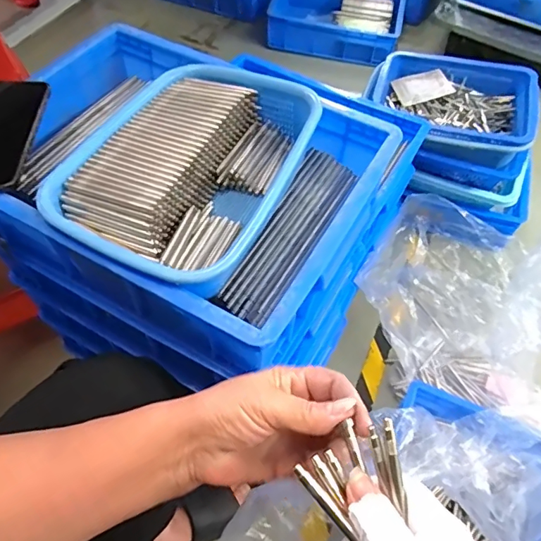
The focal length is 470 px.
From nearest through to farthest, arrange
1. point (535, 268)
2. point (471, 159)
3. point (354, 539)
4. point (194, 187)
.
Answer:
point (354, 539) → point (194, 187) → point (535, 268) → point (471, 159)

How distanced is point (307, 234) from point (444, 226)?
0.657m

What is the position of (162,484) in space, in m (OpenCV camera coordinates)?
(-0.072, 0.142, 0.315)

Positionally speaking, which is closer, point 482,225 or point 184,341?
point 184,341

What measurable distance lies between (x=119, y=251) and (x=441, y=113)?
807mm

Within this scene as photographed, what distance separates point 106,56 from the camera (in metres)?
0.605

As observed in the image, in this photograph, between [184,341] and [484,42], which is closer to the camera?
[184,341]

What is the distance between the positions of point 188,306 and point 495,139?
0.767 meters

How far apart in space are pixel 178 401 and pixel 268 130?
35.3 centimetres

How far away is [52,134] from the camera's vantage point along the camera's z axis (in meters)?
0.590

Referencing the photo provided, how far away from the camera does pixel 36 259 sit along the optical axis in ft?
1.701

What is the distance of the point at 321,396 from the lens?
323 mm

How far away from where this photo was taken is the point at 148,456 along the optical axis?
12.27 inches

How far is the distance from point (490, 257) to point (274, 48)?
942 mm

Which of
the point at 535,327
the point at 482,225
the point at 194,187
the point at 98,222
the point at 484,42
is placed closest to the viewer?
the point at 98,222

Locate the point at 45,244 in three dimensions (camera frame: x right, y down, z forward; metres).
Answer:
(-0.240, -0.027, 0.507)

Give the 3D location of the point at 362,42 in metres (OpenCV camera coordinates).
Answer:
(0.272, -0.673, 1.401)

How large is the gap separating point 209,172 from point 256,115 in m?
0.101

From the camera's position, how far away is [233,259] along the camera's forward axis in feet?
1.571

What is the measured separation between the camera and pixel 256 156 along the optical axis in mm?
542

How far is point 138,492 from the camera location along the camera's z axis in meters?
0.313

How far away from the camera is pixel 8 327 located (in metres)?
0.811

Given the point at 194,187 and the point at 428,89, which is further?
the point at 428,89
